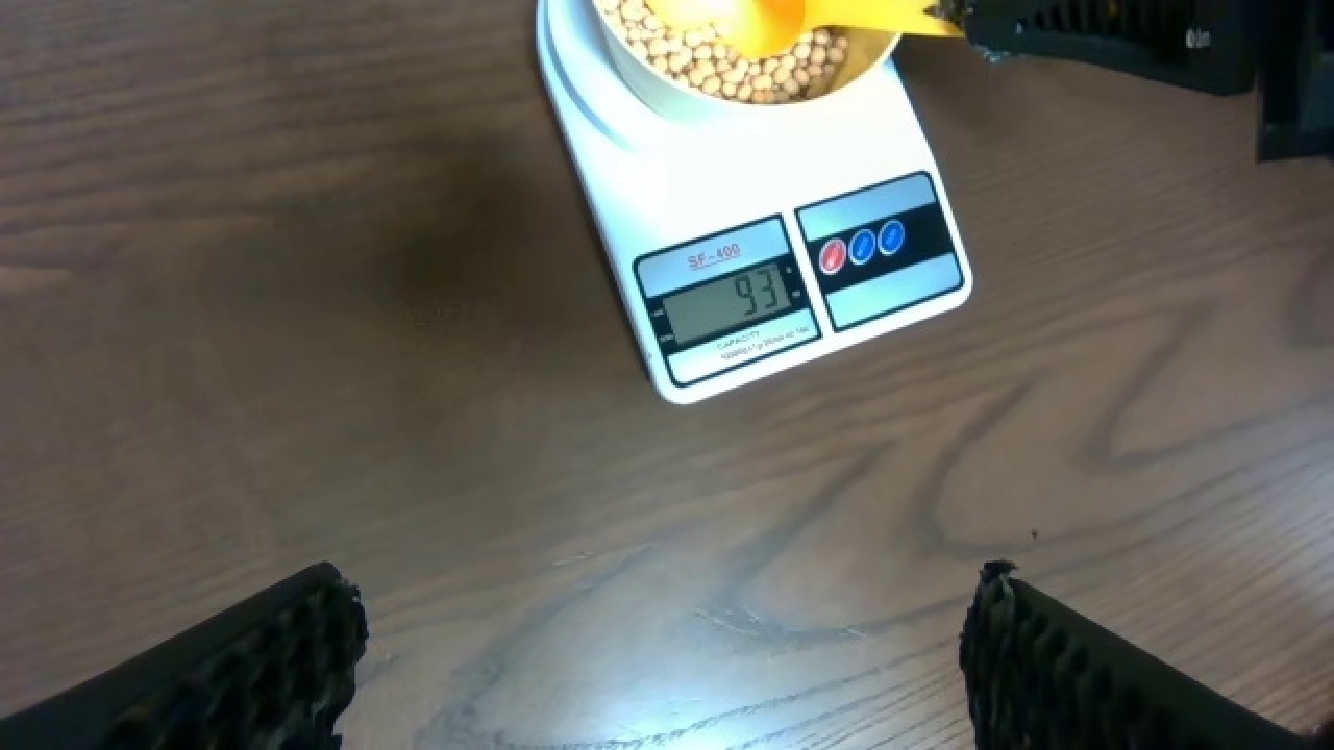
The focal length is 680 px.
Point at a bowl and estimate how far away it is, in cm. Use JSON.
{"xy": [678, 103], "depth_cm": 23.4}
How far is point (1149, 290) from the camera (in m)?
0.33
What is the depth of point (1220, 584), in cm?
31.4
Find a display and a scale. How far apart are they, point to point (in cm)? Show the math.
Display: pixel (743, 298), depth ≈ 28.0 cm
Scale: pixel (776, 217), depth ≈ 28.3 cm
Difference across the image ≈ 3.7 cm
Depth difference = 28.3 − 28.0 = 0.3 cm
Straight-line distance = √(difference across the image² + depth difference²) = √(3.7² + 0.3²) = 3.7 cm
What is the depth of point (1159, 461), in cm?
31.8
